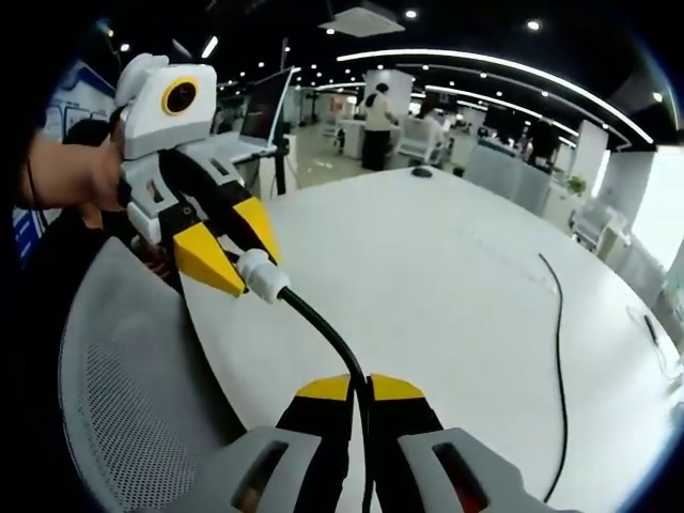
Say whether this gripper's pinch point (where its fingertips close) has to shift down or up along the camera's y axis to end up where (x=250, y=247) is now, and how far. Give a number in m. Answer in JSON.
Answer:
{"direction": "up", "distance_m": 0.074}

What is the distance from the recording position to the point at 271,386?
8.68 inches

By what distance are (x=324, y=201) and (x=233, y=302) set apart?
1.306 ft

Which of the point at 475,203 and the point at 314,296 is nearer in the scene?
the point at 314,296

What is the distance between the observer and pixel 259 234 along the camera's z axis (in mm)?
130

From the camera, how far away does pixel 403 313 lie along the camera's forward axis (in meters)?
0.321

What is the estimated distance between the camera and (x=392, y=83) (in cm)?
400.4

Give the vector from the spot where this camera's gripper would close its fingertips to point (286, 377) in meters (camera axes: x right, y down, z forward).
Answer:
(-0.080, 0.068, 0.106)

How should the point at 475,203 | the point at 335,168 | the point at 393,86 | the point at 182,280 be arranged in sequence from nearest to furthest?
1. the point at 182,280
2. the point at 475,203
3. the point at 335,168
4. the point at 393,86

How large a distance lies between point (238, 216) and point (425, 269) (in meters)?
0.349

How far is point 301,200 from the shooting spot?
0.608 m

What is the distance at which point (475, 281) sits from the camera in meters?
0.389

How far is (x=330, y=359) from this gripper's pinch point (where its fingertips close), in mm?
145

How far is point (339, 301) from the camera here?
332 millimetres

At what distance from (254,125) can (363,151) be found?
3.244 meters

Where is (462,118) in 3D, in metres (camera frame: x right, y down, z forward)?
(2.603, -3.513, 4.052)

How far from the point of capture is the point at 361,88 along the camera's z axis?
4.462m

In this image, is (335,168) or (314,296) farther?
(335,168)

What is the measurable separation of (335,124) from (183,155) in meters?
5.040

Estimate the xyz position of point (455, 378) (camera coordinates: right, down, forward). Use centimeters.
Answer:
(13.0, 14.3, 23.8)

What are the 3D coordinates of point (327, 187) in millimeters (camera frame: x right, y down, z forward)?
(-81, -256, 703)

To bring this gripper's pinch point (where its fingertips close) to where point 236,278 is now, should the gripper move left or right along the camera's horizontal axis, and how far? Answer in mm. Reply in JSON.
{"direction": "left", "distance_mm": 66}

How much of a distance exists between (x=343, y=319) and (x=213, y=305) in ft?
0.673

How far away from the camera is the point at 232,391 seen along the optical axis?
20.5 centimetres

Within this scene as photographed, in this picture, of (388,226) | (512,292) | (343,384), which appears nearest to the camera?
(343,384)

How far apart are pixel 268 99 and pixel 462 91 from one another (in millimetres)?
5966

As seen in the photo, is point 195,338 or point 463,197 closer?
point 195,338
